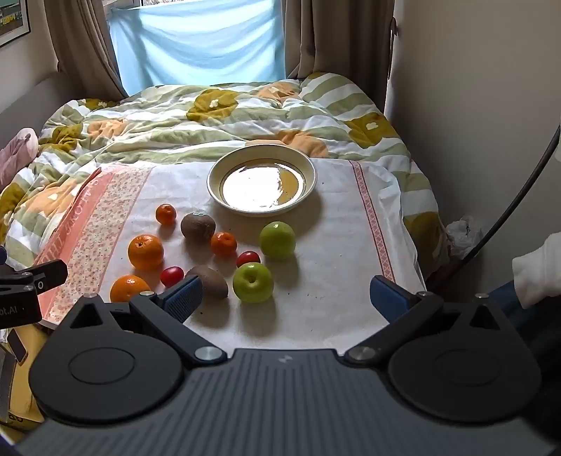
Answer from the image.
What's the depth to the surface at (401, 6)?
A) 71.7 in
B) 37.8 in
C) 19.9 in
B
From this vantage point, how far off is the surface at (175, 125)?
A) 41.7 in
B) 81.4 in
A
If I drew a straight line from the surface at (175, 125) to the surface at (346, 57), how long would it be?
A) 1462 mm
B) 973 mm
B
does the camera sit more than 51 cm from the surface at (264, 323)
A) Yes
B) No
B
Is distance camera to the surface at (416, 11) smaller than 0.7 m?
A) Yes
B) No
B
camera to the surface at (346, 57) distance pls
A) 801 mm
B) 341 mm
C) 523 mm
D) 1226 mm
D
